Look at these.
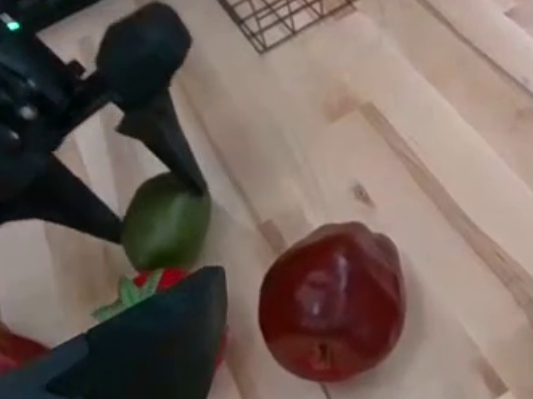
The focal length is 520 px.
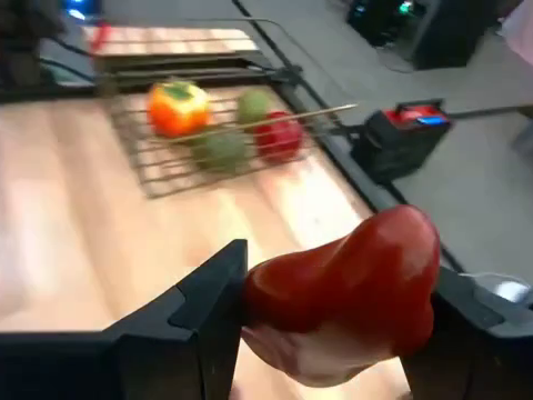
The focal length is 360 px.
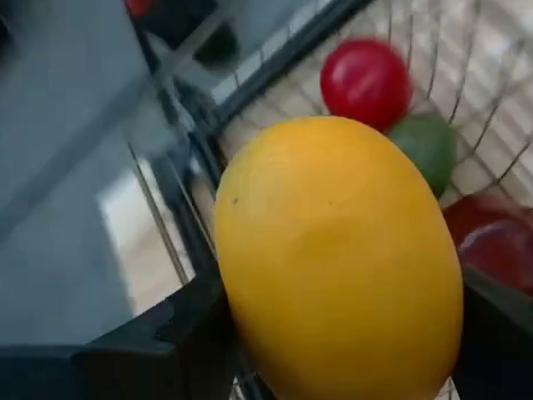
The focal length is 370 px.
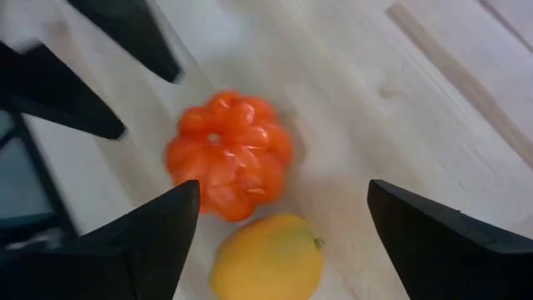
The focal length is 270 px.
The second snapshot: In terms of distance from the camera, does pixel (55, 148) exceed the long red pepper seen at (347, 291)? yes
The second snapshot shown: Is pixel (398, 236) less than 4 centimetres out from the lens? no
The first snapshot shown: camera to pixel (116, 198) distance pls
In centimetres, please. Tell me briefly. 42.4 centimetres, roughly.
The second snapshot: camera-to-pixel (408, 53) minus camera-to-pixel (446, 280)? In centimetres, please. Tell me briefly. Around 299.4 centimetres deeper.
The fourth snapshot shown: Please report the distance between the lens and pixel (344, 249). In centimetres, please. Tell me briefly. Maybe 18.6 centimetres.
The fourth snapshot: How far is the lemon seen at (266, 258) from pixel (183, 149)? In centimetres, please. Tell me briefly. It's about 7.6 centimetres.
